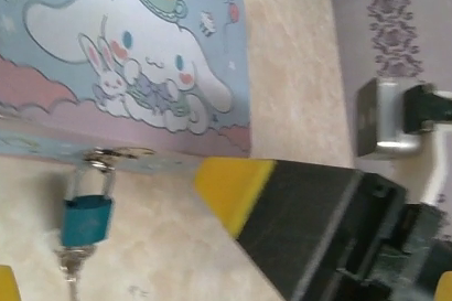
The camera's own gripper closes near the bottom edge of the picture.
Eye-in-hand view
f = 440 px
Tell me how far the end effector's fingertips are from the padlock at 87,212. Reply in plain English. 14.3cm in a straight line.
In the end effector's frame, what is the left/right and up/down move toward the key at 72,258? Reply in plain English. Move the gripper 8.3cm left and 9.1cm down.
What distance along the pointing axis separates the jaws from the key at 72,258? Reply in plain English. Around 11.0cm forward.
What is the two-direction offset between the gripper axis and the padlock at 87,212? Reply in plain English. You'd move 7.0cm left and 6.0cm down.
